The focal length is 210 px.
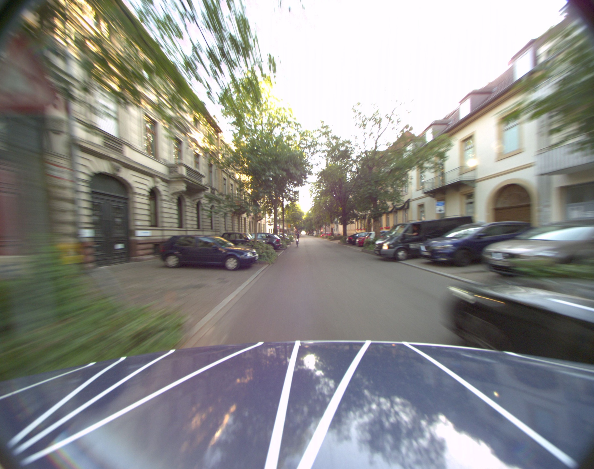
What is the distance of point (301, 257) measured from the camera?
14.8 meters

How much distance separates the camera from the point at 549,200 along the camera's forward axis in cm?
962

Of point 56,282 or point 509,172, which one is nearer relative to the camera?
point 56,282

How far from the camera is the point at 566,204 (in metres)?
9.28

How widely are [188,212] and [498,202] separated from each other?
66.8 ft

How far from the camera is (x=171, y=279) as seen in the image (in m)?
7.42

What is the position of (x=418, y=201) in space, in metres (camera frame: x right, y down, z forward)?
(11.79, -3.50, 20.48)

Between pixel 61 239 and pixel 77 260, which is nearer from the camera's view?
pixel 61 239

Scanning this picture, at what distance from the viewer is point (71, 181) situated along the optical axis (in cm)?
753

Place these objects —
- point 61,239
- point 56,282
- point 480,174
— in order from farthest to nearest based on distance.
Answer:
point 480,174 → point 61,239 → point 56,282

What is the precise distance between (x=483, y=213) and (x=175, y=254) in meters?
17.5

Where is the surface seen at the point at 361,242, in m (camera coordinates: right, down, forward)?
(6.24, 0.57, 20.56)

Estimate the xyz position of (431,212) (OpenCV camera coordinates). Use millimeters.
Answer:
(11811, -2183, 18523)

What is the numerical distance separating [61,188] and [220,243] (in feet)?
17.6

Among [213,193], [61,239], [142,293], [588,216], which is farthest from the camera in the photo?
[213,193]

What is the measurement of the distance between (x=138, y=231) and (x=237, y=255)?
6.00 m

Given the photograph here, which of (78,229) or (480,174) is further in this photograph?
(480,174)

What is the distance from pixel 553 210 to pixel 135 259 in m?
19.9

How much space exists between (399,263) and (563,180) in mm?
7660

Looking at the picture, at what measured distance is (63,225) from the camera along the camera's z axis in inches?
279

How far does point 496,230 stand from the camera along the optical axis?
26.6ft

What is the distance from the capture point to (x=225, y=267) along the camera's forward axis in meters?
8.43

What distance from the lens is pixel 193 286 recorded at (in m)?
6.66
